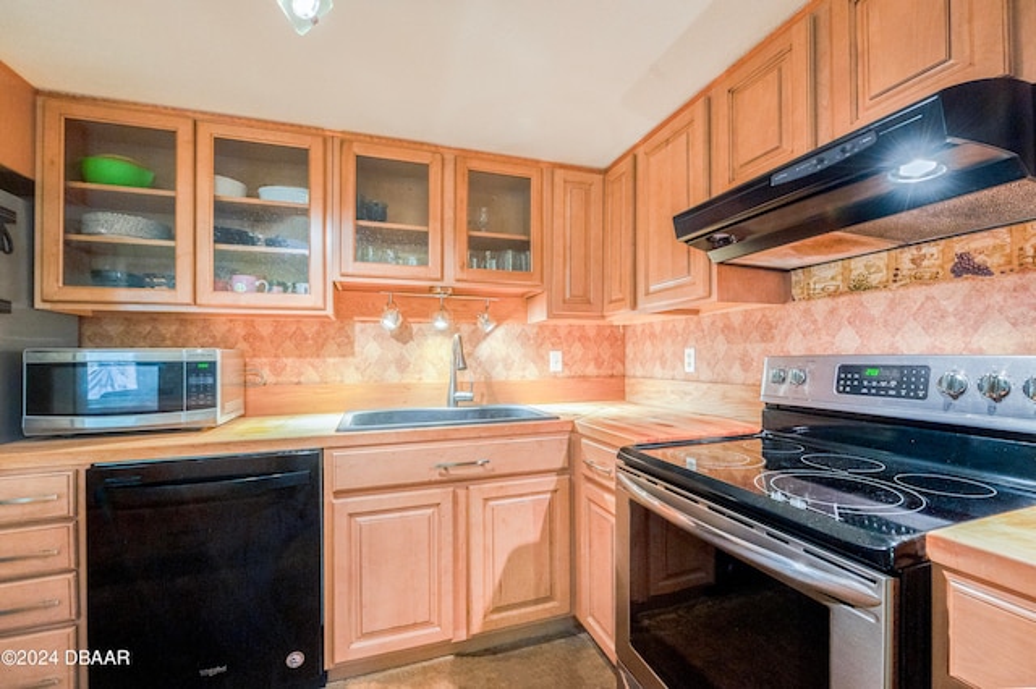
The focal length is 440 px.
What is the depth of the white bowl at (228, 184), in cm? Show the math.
Opposite edges: (214, 184), (247, 189)
True size ≈ 12.7 cm
Size in the image = √((247 − 214)² + (189 − 184)²) = 33 px
Distance from the camera = focal length × true size ÷ size in the image = 440 × 12.7 ÷ 33 = 169.3 cm
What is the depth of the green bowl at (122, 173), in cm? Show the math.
Opposite edges: (80, 167), (154, 174)
True size ≈ 26.4 cm
Size in the image = √((154 − 80)² + (174 − 167)²) = 74 px
Distance from the camera = focal length × true size ÷ size in the image = 440 × 26.4 ÷ 74 = 157.0 cm
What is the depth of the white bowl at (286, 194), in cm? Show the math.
Opposite edges: (257, 191), (309, 196)
True size ≈ 20.6 cm
Size in the image = √((309 − 257)² + (196 − 191)²) = 52 px
Distance from the camera = focal length × true size ÷ size in the image = 440 × 20.6 ÷ 52 = 174.3 cm
